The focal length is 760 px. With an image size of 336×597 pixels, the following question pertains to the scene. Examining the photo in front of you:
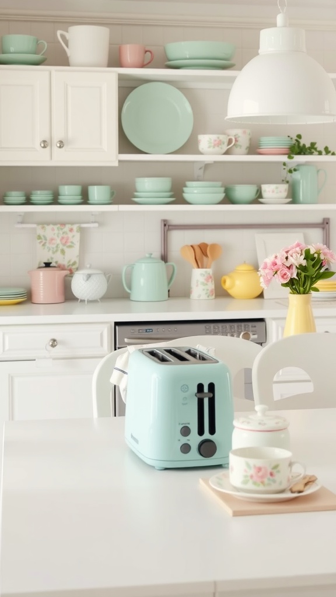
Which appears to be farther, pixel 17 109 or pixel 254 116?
pixel 17 109

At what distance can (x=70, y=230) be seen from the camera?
3.80 meters

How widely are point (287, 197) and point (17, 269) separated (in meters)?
1.44

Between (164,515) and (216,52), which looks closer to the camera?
(164,515)

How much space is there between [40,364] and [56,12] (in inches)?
67.2

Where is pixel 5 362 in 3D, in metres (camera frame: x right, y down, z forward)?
(-0.69, 0.27, 3.21)

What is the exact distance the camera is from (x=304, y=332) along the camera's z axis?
223 centimetres

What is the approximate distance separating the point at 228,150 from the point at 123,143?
1.73ft

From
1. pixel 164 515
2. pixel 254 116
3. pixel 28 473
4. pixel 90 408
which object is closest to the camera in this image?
pixel 164 515

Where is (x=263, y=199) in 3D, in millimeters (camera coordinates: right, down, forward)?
(475, -493, 3764)

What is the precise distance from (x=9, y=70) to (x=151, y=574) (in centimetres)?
288

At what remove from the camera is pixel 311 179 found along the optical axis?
12.6ft

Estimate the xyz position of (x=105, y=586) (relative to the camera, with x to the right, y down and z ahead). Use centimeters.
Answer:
(-8, 35, 92)

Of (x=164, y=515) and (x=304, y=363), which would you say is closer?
(x=164, y=515)

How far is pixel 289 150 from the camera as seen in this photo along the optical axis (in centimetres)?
376

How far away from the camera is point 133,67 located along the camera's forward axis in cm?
358

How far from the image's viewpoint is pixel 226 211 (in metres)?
3.94

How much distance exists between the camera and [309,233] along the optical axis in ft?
13.2

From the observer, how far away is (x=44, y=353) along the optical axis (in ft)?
10.6

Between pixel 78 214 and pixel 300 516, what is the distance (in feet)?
9.38

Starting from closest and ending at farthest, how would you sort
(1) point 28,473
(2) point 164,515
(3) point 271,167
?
(2) point 164,515, (1) point 28,473, (3) point 271,167

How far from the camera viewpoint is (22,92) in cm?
341

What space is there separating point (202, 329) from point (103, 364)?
1.37m
